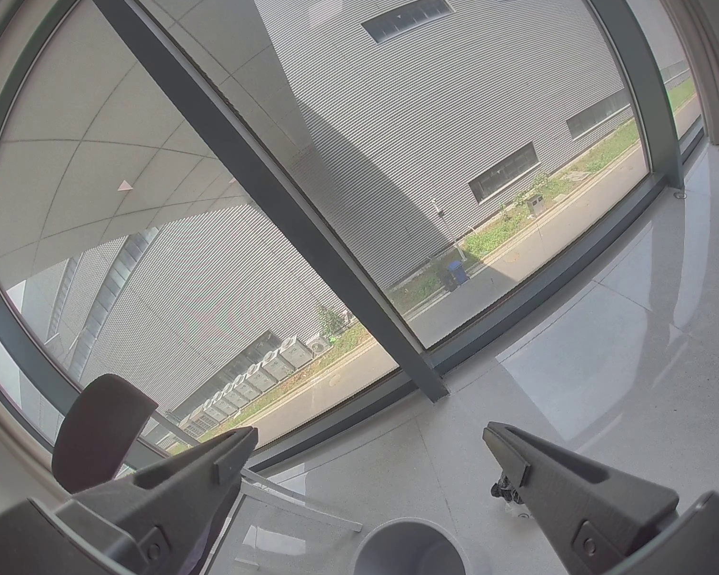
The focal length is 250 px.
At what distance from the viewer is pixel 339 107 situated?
1.787 ft

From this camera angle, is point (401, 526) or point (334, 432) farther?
point (334, 432)

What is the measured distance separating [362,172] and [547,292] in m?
0.723

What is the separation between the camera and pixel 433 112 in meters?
0.563

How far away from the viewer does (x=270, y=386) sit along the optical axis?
2.813ft

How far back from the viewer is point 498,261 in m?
0.752

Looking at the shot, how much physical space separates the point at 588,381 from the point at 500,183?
0.607m

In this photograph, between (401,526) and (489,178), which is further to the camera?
(489,178)

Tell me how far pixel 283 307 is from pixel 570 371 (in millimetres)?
857

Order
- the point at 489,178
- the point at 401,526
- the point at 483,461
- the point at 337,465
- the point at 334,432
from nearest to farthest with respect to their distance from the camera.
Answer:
the point at 401,526
the point at 483,461
the point at 489,178
the point at 337,465
the point at 334,432

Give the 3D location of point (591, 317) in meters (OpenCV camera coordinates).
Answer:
(0.706, 0.077, 0.570)

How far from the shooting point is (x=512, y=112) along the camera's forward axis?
565 mm

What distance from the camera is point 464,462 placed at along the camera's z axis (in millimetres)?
527

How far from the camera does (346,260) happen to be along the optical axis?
55.9 centimetres

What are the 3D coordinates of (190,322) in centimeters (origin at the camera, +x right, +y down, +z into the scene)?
(-56.4, 11.0, 72.7)

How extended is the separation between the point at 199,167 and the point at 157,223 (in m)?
0.212

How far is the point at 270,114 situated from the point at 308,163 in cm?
16.0

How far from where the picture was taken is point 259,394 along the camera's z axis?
869 millimetres

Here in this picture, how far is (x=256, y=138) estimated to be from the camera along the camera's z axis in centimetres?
51.8

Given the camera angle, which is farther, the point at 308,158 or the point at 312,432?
the point at 312,432

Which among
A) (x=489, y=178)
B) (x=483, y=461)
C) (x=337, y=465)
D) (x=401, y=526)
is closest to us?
(x=401, y=526)

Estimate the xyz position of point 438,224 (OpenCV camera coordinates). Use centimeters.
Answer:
(22.7, -18.3, 69.0)

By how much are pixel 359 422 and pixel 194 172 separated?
3.223 ft
